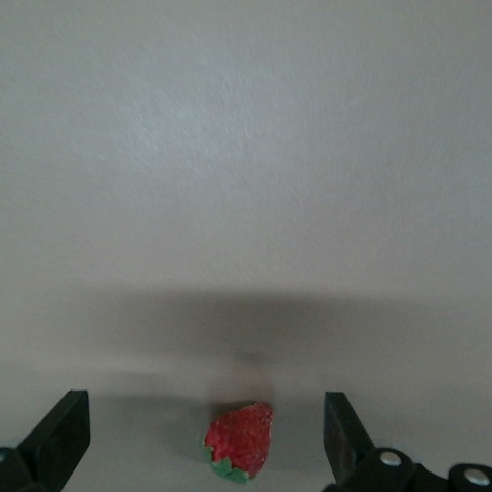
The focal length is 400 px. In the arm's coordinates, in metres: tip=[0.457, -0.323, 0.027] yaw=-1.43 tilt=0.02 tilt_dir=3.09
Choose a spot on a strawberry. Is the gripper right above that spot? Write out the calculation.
Strawberry: at (240, 440)
Spot straight below the gripper: (212, 370)
Error right in the picture: about 0.014 m
Error up in the picture: about -0.021 m
Picture right, in the arm's axes = (cos(yaw), sin(yaw)) = (cos(-1.43), sin(-1.43)) = (0.140, -0.990)
Picture up, in the arm's axes = (-sin(yaw), cos(yaw)) = (0.990, 0.140)
Move = error right * picture right + error up * picture up = 0.014 * (0.140, -0.990) + (-0.021) * (0.990, 0.140) = (-0.019, -0.017) m
New position = tip + move = (0.457, -0.323) + (-0.019, -0.017) = (0.438, -0.340) m
Length of the move = sqrt((-0.019)^2 + (-0.017)^2) = 0.025 m
Lined up (within 0.02 m)? 0.025 >= 0.02, so no
